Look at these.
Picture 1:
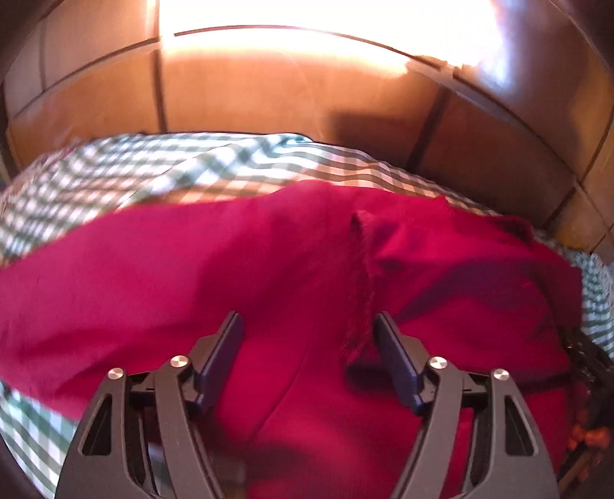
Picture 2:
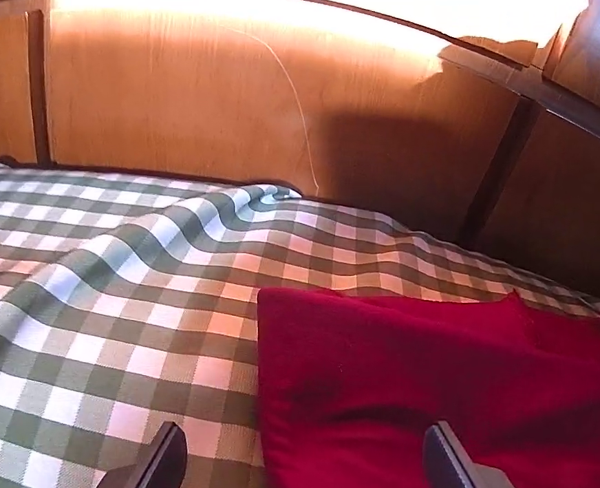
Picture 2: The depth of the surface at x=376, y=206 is 374 mm.
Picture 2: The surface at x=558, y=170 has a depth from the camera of 334 mm.
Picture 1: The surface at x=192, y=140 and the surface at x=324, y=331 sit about 310 mm from each other.
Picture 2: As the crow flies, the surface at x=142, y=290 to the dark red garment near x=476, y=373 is 163 mm.
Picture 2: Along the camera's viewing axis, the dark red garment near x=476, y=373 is 161 mm out.
